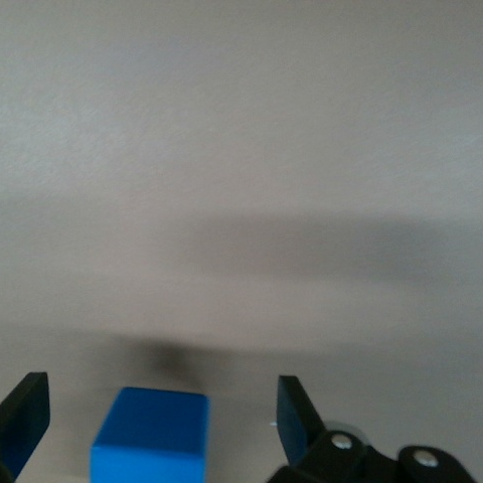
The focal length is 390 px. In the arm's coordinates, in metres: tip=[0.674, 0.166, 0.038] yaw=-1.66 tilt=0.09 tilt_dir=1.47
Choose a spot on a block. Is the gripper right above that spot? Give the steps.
Block: at (152, 434)
Spot straight below the gripper: (178, 348)
Error right in the picture ≈ -0.008 m
Error up in the picture ≈ -0.026 m
Picture right, in the arm's axes = (cos(yaw), sin(yaw)) = (cos(-1.66), sin(-1.66)) = (-0.089, -0.996)
Picture up, in the arm's axes = (-sin(yaw), cos(yaw)) = (0.996, -0.089)
Move = error right × picture right + error up × picture up = -0.008 × (-0.089, -0.996) + (-0.026) × (0.996, -0.089) = (-0.025, 0.010) m
Target = tip + move = (0.674, 0.166) + (-0.025, 0.010) = (0.649, 0.176) m
Length of the move = √((-0.025)² + 0.010²) = 0.027 m
Lined up (within 0.02 m)? 0.027 ≥ 0.02, so no
